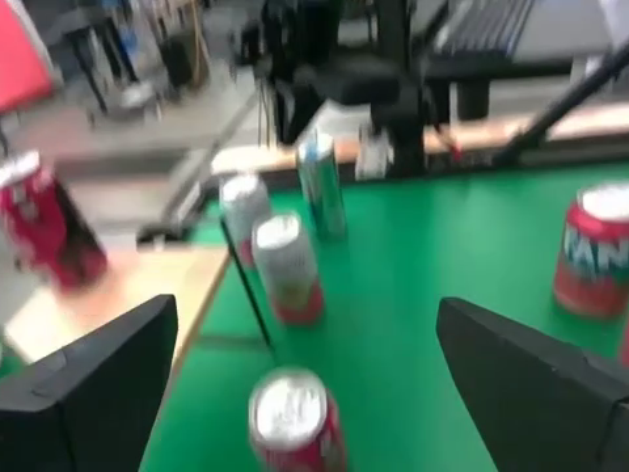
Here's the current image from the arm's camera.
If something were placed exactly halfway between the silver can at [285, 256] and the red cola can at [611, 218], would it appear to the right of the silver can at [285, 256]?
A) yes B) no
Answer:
A
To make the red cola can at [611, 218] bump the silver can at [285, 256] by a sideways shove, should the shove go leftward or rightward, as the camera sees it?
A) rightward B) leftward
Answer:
B
